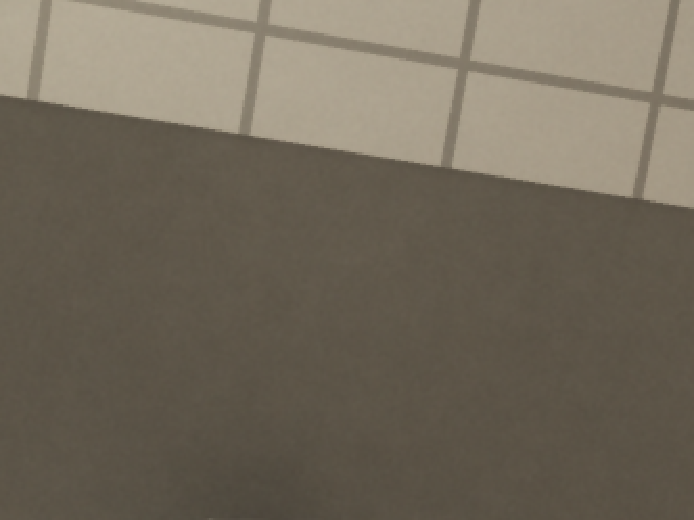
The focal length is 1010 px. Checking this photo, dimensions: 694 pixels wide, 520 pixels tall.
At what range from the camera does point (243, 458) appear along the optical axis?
13.1 cm

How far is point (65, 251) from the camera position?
0.123m

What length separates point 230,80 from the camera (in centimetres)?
12.4

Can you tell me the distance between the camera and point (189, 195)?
12.5 centimetres

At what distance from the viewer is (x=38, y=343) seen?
0.406 ft

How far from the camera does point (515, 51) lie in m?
0.131

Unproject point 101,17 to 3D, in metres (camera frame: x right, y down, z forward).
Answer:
(-0.030, -0.029, 0.120)

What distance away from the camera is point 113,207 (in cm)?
12.3

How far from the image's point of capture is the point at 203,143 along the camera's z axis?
0.125m

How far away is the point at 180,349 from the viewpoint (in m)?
0.127
